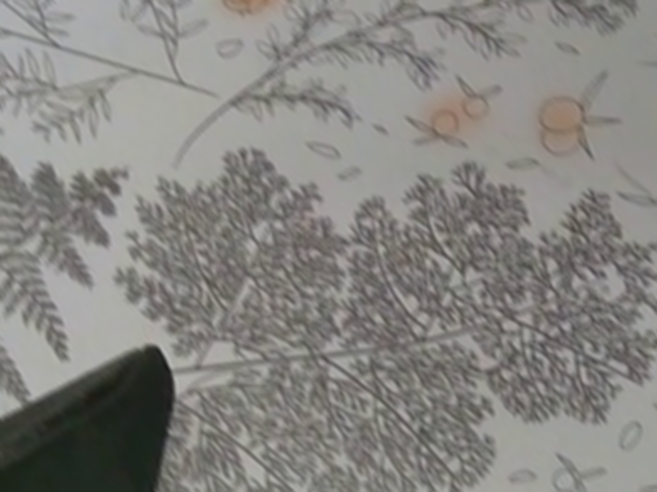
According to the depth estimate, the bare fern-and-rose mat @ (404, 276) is 25.3 cm from the camera.
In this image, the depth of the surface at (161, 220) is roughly 27.1 cm.
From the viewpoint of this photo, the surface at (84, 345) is 27.4 cm away.
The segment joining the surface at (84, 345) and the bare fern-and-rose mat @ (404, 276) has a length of 9.0 cm.
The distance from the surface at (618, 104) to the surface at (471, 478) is 10.4 cm.
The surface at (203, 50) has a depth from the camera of 27.1 cm.
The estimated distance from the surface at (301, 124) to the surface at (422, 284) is 5.4 cm.
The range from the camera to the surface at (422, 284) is 25.2 cm.
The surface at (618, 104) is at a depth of 24.2 cm.
